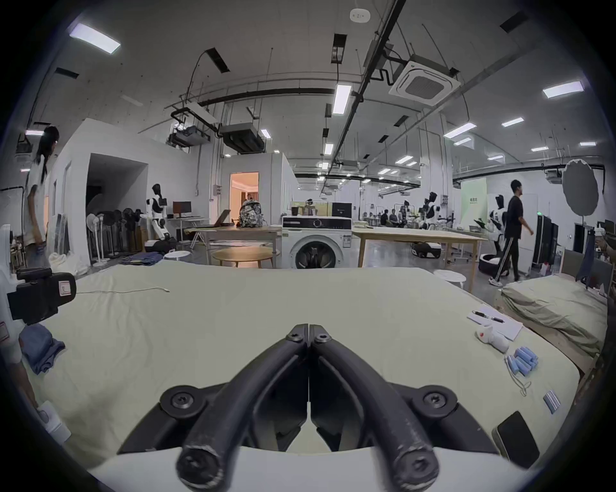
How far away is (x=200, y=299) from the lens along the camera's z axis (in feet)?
1.909

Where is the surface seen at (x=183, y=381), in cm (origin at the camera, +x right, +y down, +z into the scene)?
(-24.9, 27.3, 24.2)

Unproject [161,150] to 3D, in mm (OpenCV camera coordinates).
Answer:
(-4363, -2851, 3764)

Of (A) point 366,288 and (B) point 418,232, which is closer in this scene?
(A) point 366,288

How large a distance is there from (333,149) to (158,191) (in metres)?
7.171

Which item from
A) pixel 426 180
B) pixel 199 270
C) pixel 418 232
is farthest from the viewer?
pixel 426 180

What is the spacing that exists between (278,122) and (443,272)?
8.155 metres

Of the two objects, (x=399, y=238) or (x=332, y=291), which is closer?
(x=332, y=291)

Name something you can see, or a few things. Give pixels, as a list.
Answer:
- phone [516,440]

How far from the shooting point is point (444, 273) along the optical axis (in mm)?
1303

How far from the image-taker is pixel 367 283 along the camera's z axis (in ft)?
2.684

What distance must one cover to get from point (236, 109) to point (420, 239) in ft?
24.422

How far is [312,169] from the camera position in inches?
319.40

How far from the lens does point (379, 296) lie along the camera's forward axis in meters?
0.680

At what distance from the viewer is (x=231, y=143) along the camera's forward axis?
4959 millimetres

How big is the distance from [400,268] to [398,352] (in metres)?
0.769

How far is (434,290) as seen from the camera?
69.9 centimetres

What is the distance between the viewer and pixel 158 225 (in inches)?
117.78
